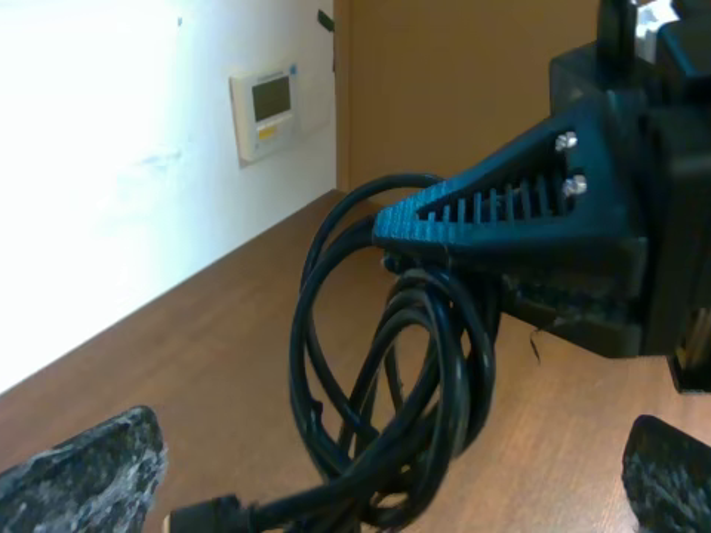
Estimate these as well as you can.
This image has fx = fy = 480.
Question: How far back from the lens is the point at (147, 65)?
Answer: It's 57.3 cm away.

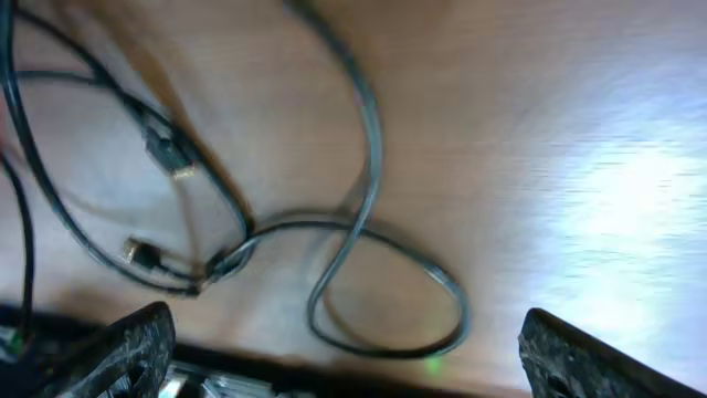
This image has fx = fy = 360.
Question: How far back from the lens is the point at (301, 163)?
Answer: It's 18.6 cm away.

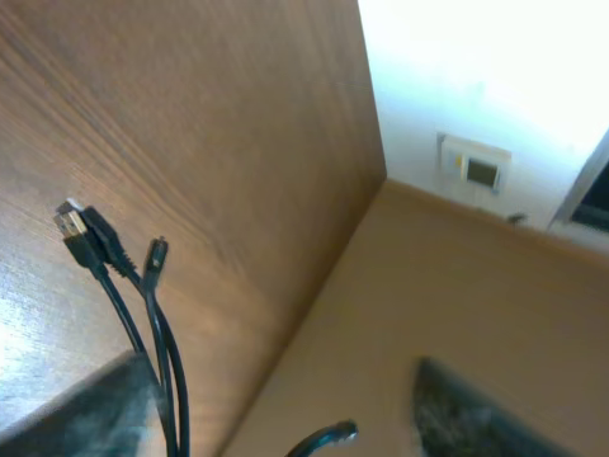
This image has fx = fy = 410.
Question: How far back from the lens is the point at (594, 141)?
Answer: It's 61.8 cm away.

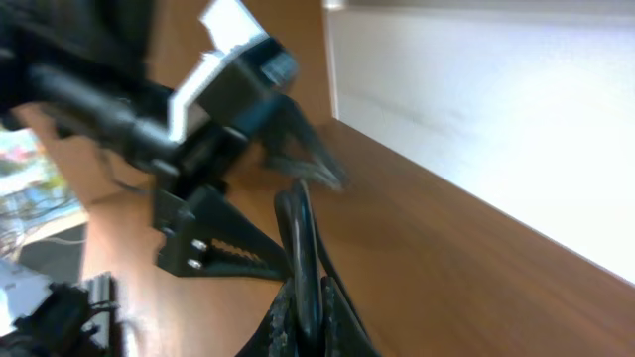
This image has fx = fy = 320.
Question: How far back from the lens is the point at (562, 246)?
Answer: It's 57.8 cm away.

